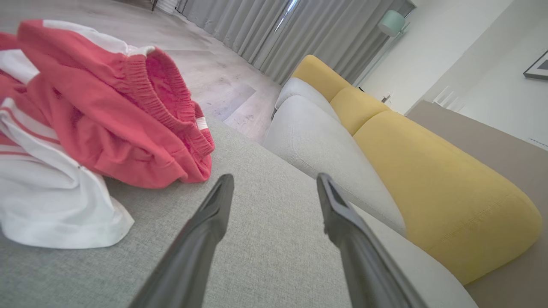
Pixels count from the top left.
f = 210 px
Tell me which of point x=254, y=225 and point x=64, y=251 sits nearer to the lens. Point x=64, y=251.
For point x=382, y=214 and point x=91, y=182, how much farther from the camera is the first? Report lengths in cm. 55.5 centimeters.
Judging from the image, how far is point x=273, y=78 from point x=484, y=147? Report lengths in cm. 304.5 centimeters.
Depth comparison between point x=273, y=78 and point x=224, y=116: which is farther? Point x=273, y=78.
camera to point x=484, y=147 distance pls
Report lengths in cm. 104.8 centimeters.
